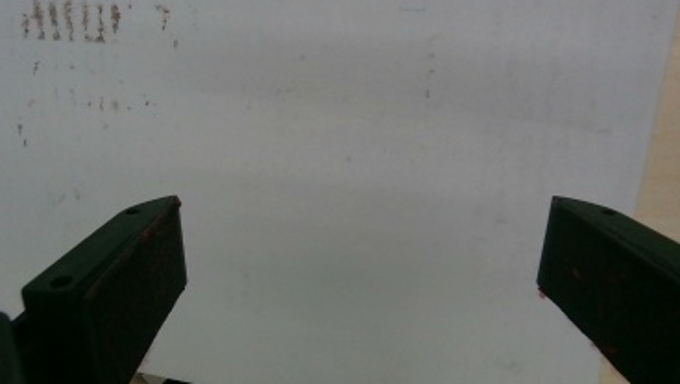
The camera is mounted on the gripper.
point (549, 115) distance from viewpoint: 23.7 centimetres
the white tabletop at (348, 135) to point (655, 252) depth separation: 18.3 centimetres
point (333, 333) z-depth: 27.6 centimetres
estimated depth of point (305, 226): 26.6 centimetres
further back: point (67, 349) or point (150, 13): point (150, 13)
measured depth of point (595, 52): 22.9 centimetres
